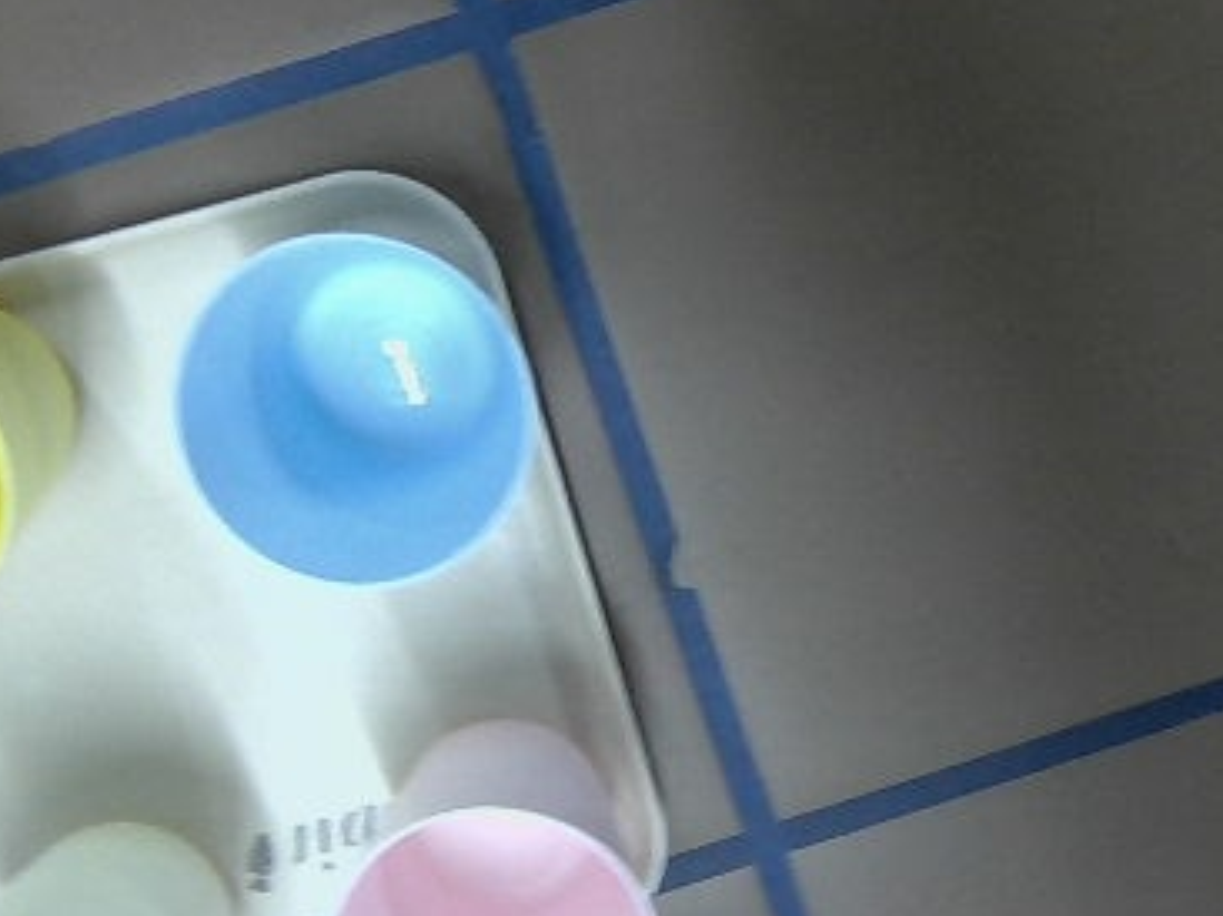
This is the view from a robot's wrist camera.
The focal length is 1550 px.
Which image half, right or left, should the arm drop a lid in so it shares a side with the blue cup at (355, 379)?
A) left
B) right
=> A)
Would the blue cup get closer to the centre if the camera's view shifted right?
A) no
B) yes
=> A)
